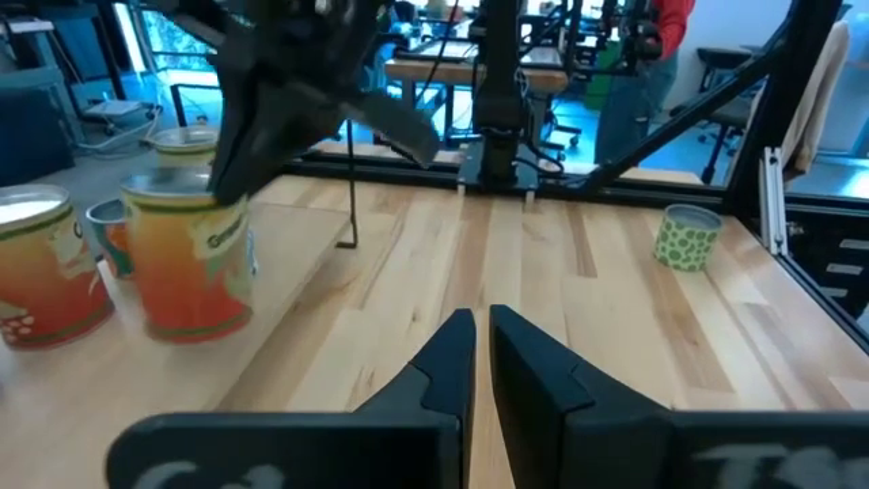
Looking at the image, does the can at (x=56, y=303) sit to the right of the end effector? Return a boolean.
False
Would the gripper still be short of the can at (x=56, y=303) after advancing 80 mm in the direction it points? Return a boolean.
True
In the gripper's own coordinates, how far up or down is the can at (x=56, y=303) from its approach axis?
Down 87 mm
